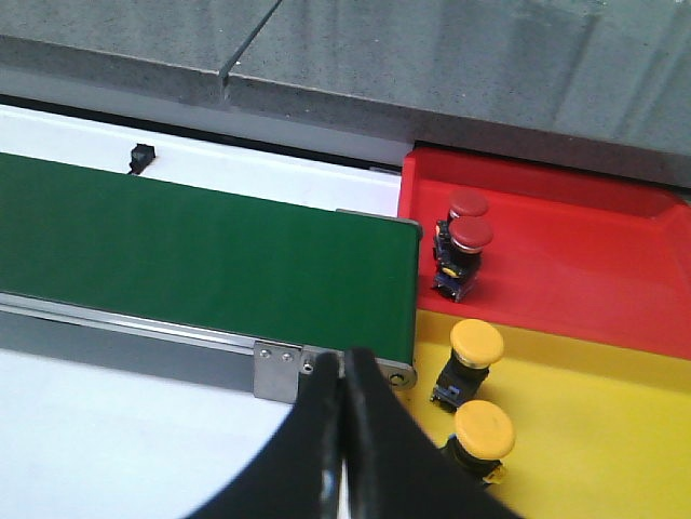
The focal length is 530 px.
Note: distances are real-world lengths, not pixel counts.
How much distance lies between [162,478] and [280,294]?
145mm

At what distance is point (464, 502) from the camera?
0.06 m

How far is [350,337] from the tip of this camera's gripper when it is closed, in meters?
0.26

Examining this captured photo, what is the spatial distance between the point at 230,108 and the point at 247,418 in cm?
36.8

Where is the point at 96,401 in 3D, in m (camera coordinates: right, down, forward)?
(-0.181, 0.113, 0.394)

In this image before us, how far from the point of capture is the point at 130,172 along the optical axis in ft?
1.97

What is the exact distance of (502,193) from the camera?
63.6 cm

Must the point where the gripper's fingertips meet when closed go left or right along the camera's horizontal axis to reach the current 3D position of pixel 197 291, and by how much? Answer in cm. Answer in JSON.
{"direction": "left", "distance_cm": 10.9}

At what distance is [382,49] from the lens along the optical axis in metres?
0.69

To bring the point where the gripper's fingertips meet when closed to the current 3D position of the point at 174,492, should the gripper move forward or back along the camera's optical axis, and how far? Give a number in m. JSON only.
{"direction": "forward", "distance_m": 0.237}

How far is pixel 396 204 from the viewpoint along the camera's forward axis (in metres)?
0.61

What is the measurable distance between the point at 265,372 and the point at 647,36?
809 mm

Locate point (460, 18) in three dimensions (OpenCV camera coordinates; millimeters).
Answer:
(176, -339, 798)

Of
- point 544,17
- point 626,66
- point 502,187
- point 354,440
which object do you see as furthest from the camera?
point 544,17

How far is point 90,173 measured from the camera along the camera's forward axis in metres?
0.47

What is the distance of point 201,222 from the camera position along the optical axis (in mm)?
444

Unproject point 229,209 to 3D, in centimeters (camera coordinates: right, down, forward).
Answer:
(-9.7, -3.3, 45.9)

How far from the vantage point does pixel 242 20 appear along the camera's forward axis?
0.70 m

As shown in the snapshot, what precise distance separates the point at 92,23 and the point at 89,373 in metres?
0.45

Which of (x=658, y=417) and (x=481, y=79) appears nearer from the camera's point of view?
(x=658, y=417)

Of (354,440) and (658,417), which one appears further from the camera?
(658,417)

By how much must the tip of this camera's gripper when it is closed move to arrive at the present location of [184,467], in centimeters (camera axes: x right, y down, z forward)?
(-11.1, 11.8, 24.9)

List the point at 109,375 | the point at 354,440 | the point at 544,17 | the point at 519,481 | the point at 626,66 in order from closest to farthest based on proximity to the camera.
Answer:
the point at 354,440 < the point at 519,481 < the point at 109,375 < the point at 626,66 < the point at 544,17

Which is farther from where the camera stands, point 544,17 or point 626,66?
point 544,17

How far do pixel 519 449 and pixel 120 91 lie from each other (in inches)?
22.13

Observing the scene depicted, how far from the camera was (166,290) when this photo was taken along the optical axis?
388mm

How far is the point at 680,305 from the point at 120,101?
2.141ft
